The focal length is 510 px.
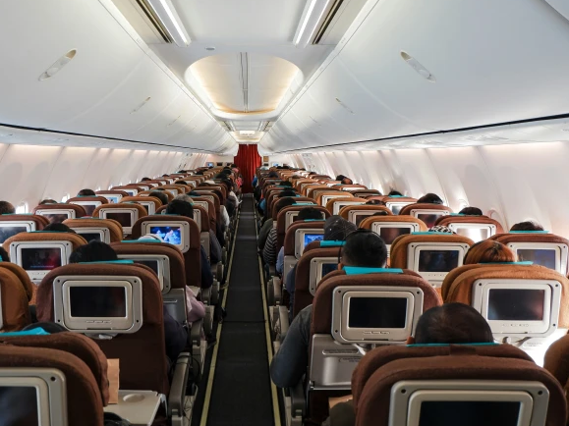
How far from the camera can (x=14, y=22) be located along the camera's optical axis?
3.08 metres

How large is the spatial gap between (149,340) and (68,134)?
5.21m

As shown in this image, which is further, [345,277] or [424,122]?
[424,122]

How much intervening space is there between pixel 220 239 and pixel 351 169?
11.3 metres

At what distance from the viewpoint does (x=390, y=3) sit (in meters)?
3.67

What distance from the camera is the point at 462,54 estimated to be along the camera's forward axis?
3.44 meters

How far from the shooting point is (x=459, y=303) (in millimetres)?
2292

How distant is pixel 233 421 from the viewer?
4.72 metres

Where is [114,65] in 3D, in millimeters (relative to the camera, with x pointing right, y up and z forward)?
(-1806, 1572, 5330)

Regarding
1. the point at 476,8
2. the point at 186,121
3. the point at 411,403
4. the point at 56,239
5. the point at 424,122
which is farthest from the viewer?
the point at 186,121

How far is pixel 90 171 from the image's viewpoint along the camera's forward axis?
1383 centimetres

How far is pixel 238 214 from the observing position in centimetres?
1998

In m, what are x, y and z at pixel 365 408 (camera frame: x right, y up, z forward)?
(0.25, -0.62, 1.66)

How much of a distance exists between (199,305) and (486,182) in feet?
20.2

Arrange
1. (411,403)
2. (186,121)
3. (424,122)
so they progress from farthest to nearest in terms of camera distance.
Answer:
(186,121), (424,122), (411,403)

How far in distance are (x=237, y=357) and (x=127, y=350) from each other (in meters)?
3.09

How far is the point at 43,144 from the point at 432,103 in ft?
22.1

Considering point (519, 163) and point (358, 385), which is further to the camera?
point (519, 163)

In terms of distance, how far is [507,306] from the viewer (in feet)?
11.3

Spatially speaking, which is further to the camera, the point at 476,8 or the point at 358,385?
the point at 476,8

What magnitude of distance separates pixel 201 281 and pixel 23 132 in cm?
282

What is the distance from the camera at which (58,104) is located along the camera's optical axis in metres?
5.27

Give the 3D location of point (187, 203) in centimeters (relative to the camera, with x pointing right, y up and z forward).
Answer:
(-130, 12, 679)
